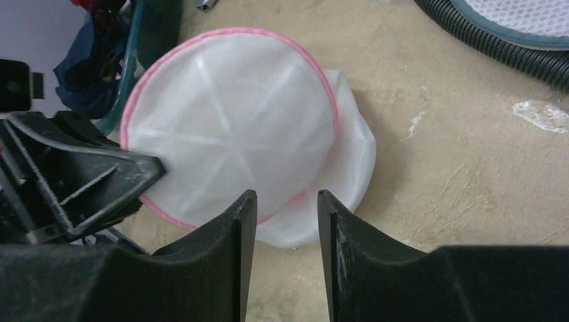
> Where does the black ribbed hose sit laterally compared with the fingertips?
15.8cm right, roughly.
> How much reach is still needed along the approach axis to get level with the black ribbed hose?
It's 7.8cm.
